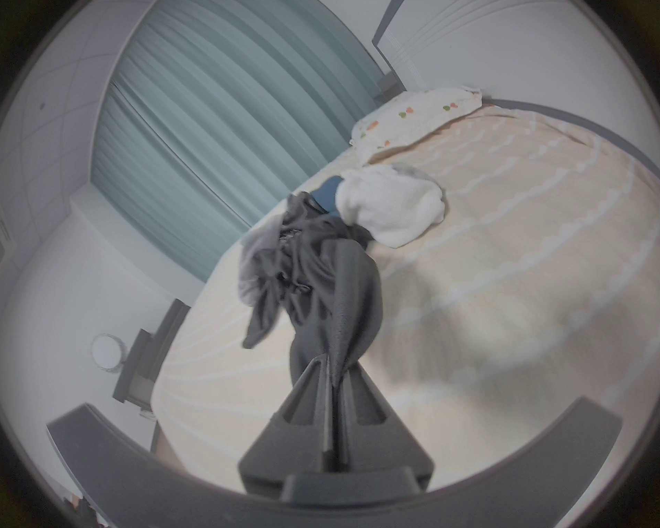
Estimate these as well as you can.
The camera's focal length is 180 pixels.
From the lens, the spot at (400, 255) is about 0.233 m away.
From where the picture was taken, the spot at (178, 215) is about 1.643 m away.
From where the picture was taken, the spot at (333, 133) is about 1.139 m away.
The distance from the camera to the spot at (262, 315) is 0.348 m.
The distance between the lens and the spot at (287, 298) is 0.310 m.
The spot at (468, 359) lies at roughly 0.113 m from the camera.
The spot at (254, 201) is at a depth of 1.538 m.
